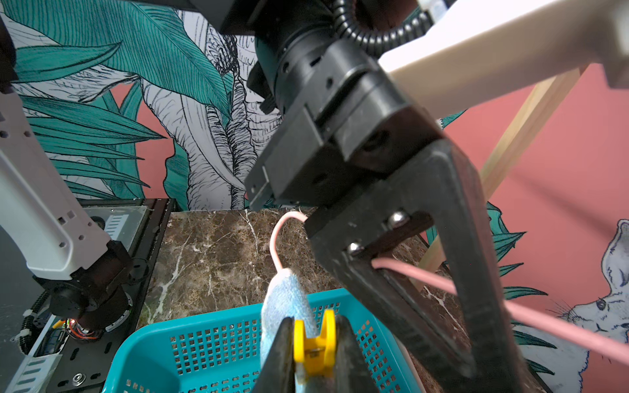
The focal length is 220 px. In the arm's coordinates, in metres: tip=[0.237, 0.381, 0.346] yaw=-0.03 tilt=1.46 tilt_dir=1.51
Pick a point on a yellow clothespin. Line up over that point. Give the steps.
Yellow clothespin: pixel (315, 350)
Spot straight below the gripper: (313, 327)
Error right in the image ≈ -0.001 m
Error up in the image ≈ -0.011 m
Image right, in the arm's axes = (cos(yaw), sin(yaw)) = (cos(-0.03), sin(-0.03)) = (1.000, -0.030)
Image up, in the arm's axes = (-sin(yaw), cos(yaw)) = (0.030, 1.000)
Move = error right × image right + error up × image up = -0.001 × (1.000, -0.030) + (-0.011) × (0.030, 1.000) = (-0.001, -0.011) m
Goal = tip + move = (0.237, 0.381) + (-0.001, -0.011) = (0.236, 0.370) m
Length of the move = √((-0.001)² + (-0.011)²) = 0.011 m
Lined up already (within 0.02 m)? 0.011 < 0.02, so yes
